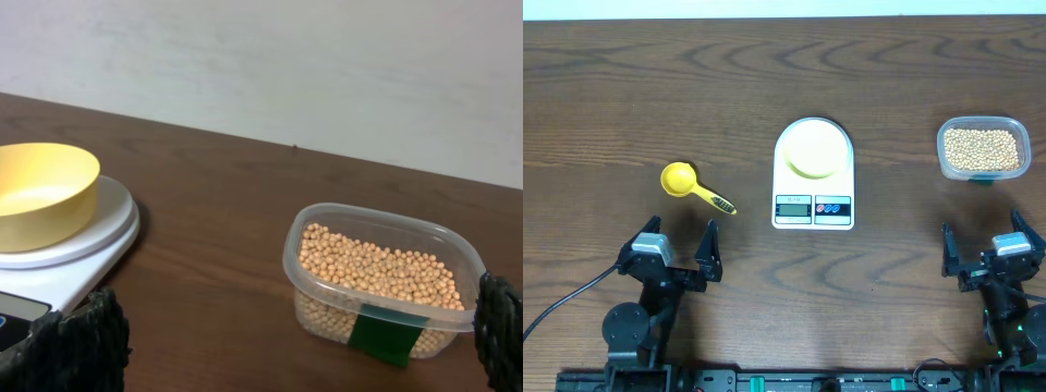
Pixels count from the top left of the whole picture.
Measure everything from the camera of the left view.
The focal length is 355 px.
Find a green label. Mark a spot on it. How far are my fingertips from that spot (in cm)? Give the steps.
Where the fingertips would meet: at (289, 323), depth ≈ 9.5 cm
Green label: at (388, 335), depth ≈ 25.9 cm
Forward = object depth - fingertip depth = 25.9 - 9.5 = 16.4 cm
Right of the fingertips ≈ 7.2 cm
Down from the fingertips ≈ 6.9 cm
Total distance = √(forward² + right² + down²) = √(16.4² + 7.2² + 6.9²) = 19.2 cm
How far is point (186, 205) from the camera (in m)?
0.429
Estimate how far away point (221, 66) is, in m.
0.576
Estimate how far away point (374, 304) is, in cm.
23.7
